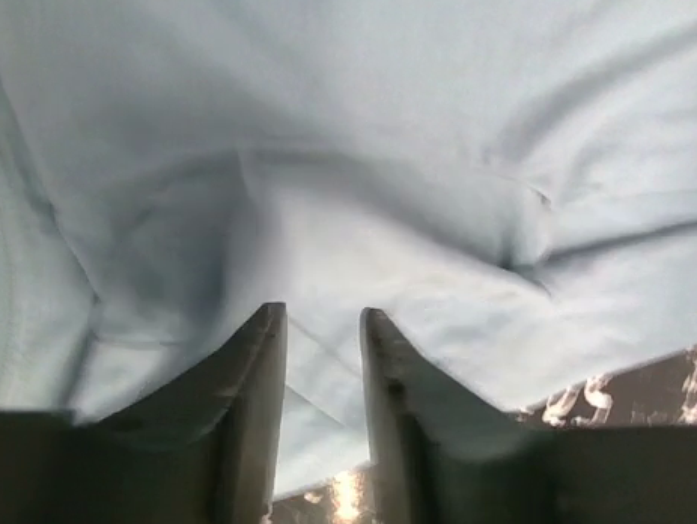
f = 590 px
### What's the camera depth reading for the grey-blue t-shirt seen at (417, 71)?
~9.6 inches

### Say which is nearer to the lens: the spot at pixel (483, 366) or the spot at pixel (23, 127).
the spot at pixel (23, 127)

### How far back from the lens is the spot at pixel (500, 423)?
~3.1 inches

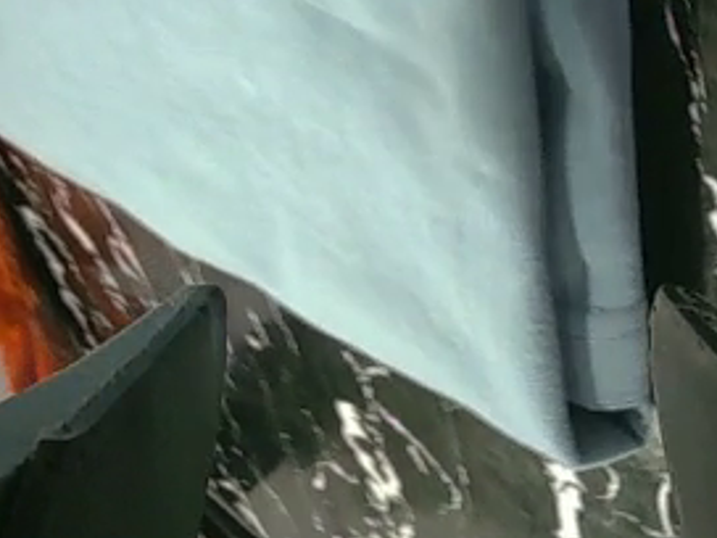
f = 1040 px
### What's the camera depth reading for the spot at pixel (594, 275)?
~6.8 inches

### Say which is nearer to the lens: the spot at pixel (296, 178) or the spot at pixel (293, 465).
the spot at pixel (296, 178)

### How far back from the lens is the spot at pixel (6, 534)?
~3.1 inches

